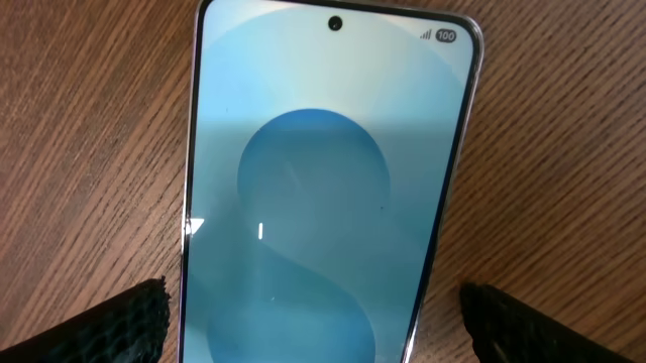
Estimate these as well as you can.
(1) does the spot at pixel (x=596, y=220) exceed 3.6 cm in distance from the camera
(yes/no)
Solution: yes
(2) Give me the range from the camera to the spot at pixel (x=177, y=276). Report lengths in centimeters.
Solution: 10.6 cm
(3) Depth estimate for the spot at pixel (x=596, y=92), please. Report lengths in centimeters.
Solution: 8.3 cm
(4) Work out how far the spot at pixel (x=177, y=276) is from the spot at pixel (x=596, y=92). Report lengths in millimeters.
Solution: 132 mm
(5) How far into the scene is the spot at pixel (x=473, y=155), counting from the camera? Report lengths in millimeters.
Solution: 89 mm
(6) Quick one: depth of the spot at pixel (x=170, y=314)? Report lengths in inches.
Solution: 4.3 in
